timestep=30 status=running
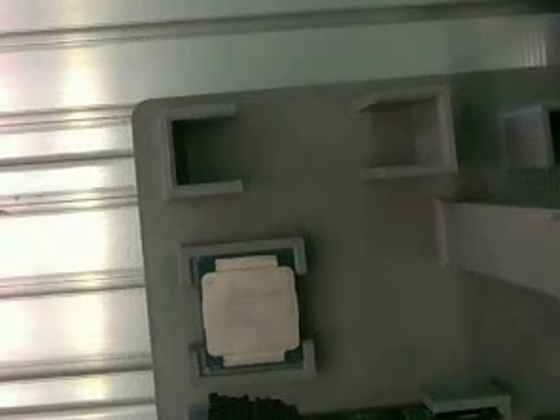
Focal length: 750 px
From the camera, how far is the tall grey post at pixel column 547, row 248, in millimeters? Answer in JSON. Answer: {"value_mm": 251}
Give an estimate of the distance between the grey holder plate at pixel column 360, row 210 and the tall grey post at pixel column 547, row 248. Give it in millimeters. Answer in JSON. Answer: {"value_mm": 124}
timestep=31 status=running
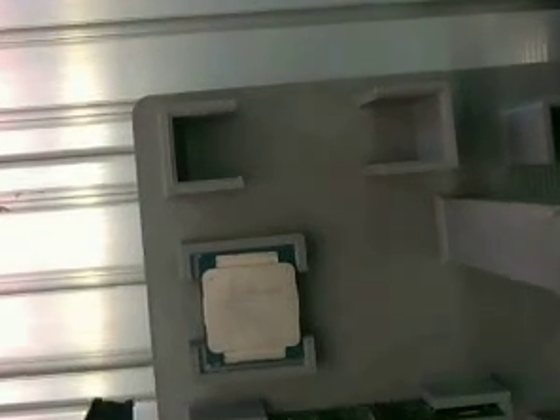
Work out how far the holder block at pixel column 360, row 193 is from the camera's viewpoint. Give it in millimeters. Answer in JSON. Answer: {"value_mm": 364}
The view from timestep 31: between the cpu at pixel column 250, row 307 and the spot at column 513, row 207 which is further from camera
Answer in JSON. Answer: {"value": "cpu at pixel column 250, row 307"}
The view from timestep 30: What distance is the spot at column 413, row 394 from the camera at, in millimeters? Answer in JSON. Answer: {"value_mm": 373}
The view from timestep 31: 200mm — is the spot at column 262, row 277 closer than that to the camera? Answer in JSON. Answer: {"value": false}
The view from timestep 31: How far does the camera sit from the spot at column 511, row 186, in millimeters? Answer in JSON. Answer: {"value_mm": 374}
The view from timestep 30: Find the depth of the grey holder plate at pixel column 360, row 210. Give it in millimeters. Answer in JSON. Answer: {"value_mm": 365}
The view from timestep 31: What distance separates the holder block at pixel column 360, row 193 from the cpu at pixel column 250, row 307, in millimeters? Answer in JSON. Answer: {"value_mm": 76}
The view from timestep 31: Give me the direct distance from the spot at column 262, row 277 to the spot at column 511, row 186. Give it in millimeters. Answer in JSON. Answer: {"value_mm": 130}
